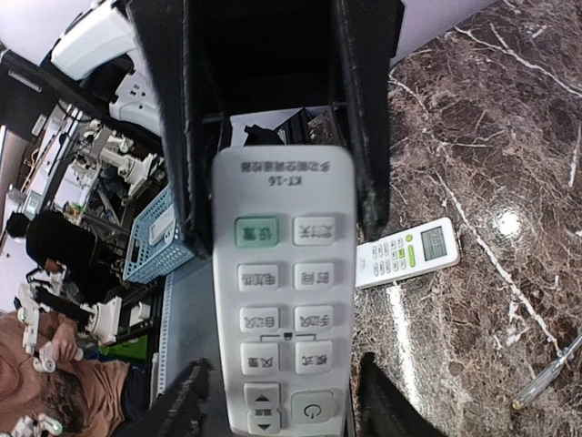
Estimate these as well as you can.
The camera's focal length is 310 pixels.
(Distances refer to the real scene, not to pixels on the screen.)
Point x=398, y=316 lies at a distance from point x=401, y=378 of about 0.072 metres.
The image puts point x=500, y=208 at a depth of 0.290 metres.
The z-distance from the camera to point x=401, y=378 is 0.295 metres.
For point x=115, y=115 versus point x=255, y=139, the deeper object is point x=255, y=139.
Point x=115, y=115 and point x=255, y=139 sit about 0.204 metres from each other.
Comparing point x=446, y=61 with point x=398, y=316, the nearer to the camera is point x=398, y=316.
